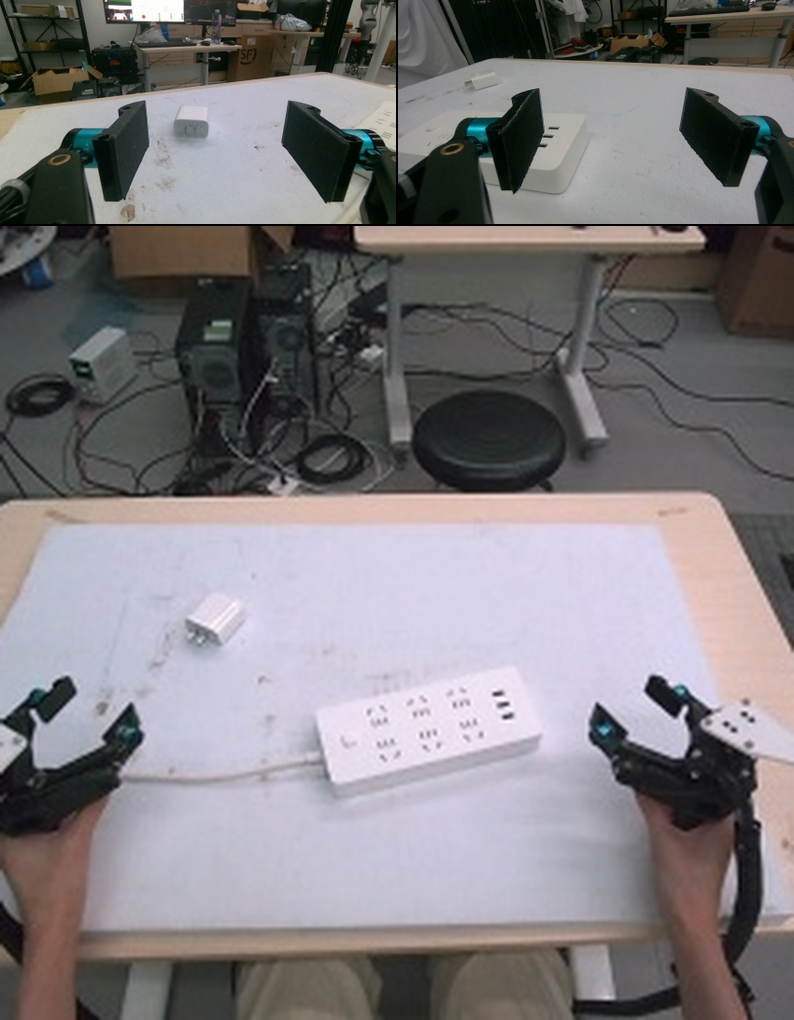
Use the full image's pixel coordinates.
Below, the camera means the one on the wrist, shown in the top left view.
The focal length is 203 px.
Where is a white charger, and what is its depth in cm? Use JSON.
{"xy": [191, 121], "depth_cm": 26.7}
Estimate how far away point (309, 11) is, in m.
2.47
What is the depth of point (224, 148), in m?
0.26
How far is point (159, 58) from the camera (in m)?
2.19
